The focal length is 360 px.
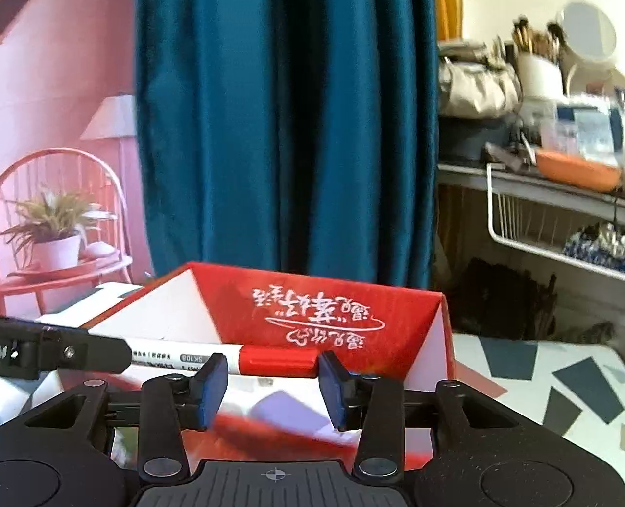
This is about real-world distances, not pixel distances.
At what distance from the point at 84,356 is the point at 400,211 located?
50.6 centimetres

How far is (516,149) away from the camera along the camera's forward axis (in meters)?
0.569

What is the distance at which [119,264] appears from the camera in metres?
0.948

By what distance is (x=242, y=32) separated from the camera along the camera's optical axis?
0.429 meters

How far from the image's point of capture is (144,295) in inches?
13.79

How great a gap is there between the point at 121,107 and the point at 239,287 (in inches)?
29.95

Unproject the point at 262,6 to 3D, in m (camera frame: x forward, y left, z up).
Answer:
(0.416, 0.058, 0.341)

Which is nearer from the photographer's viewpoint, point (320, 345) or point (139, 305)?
point (139, 305)

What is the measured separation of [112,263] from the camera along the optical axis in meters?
0.934

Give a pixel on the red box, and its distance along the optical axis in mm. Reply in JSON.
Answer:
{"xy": [338, 309], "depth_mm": 389}

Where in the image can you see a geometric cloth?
(583, 397)

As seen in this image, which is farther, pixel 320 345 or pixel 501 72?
pixel 501 72

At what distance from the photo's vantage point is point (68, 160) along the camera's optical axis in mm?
788

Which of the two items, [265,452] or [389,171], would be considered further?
[389,171]

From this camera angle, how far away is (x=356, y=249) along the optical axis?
0.552 meters

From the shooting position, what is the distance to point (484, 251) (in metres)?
0.954

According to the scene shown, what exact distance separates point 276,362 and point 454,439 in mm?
81

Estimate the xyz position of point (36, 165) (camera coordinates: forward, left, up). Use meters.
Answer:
(0.729, 0.703, 0.243)

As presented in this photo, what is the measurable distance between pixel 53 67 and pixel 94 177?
34.3 centimetres
